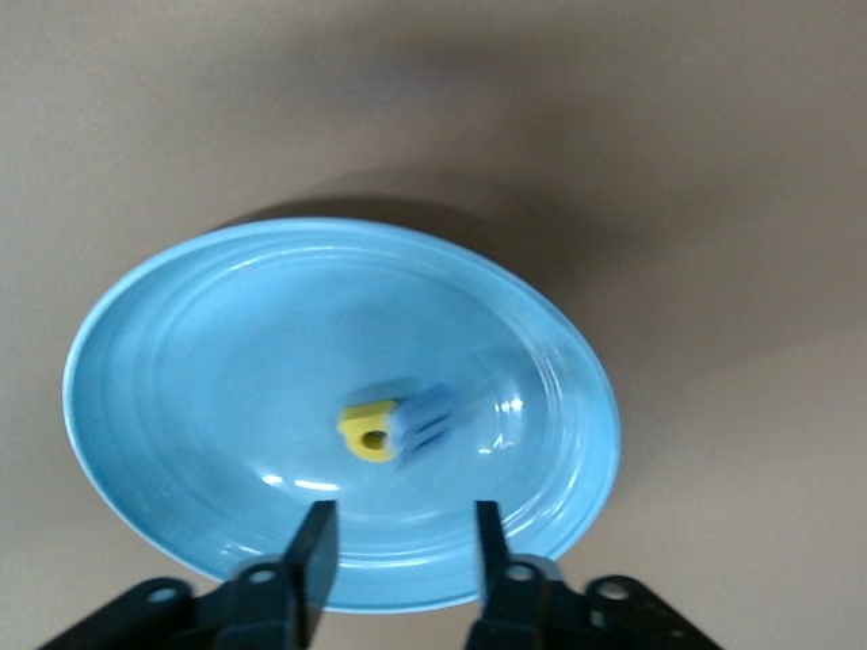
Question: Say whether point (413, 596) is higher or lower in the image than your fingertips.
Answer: Lower

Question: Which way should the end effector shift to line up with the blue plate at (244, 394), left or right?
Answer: Left

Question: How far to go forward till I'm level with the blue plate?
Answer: 0.038 m

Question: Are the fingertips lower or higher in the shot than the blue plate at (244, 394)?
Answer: Lower

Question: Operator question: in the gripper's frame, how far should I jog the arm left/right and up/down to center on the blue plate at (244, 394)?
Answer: 0.063 m to the left and 0.035 m up

